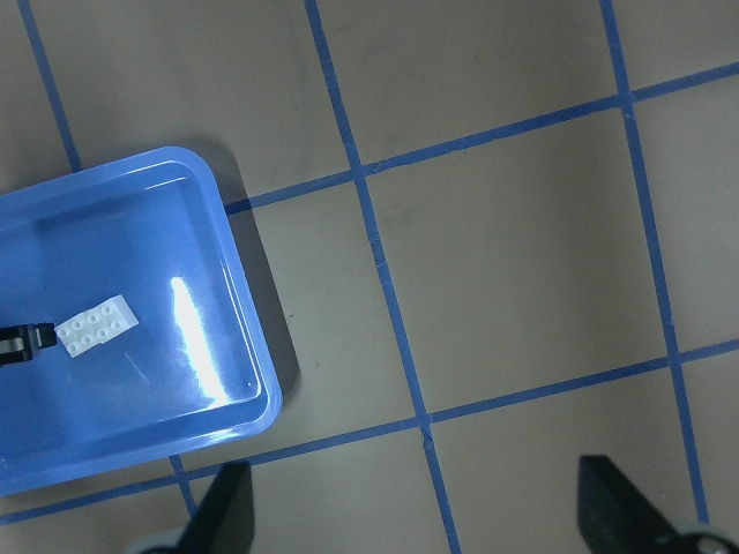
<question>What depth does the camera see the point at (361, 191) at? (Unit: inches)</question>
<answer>about 18.9 inches</answer>
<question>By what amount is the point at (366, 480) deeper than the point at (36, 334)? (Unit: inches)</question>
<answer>about 3.4 inches</answer>
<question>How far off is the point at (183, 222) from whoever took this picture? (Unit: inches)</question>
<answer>about 19.2 inches</answer>
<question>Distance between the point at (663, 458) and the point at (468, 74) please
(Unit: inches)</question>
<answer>about 15.9 inches</answer>
